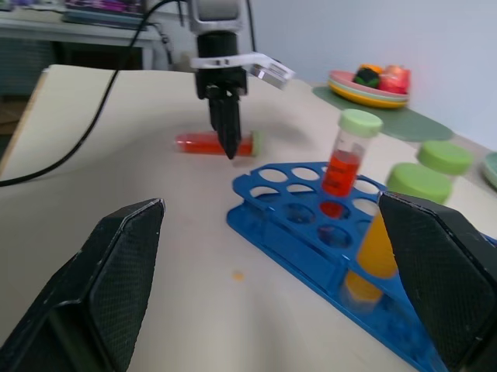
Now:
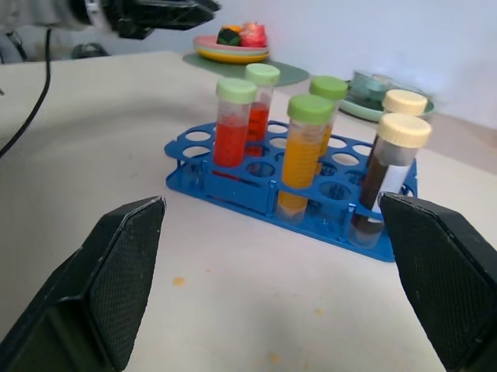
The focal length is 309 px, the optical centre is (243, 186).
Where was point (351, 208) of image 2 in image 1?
hidden
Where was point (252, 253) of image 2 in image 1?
[296, 338]
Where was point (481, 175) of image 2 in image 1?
out of view
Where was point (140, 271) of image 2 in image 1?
on the gripper
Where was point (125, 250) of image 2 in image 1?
on the gripper
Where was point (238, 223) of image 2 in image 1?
[291, 291]
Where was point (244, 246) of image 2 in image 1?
[288, 323]
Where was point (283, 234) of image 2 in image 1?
[342, 323]
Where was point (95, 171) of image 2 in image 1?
[164, 186]
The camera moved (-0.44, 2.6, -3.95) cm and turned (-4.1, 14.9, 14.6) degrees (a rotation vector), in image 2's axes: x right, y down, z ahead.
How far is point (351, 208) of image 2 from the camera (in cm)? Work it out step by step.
In image 1: hidden, so can't triangulate
Depth ≈ 25.4 cm
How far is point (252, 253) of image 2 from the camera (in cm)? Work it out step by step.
In image 1: (296, 338)
Lens distortion: small
Corrected for the turn = (296, 338) rotated by (4.1, -14.9, -14.6) degrees = (247, 301)
Disparity in y = 301 - 253 = 48 px
Pixels from centre = 301 - 186 = 115 px
Depth = (focal length * move down - pixels from centre * move ahead) / disparity = (309 * 2.6 - 115 * (-3.95)) / 48 = (803.4 - (-454.25)) / 48 = 1257.65 / 48 = 26.2 cm
